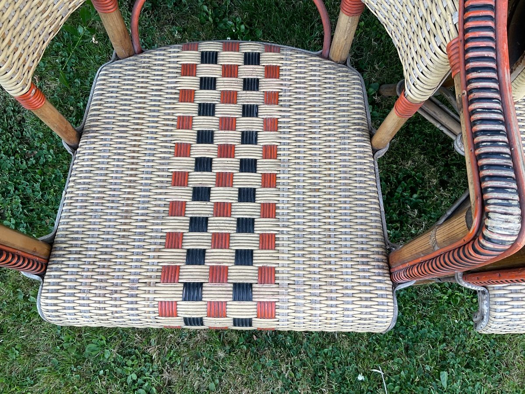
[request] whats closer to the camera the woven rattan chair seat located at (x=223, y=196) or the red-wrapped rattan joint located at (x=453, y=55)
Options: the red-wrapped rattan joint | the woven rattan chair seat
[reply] the red-wrapped rattan joint
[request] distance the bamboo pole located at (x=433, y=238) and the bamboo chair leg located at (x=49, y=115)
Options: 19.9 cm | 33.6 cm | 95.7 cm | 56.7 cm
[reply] 56.7 cm
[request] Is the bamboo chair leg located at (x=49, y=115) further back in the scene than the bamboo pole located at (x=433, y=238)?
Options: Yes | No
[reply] Yes
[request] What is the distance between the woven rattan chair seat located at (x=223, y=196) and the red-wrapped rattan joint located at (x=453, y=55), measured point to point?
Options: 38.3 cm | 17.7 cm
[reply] 38.3 cm
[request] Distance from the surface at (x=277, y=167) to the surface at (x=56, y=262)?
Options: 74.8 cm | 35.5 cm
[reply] 35.5 cm
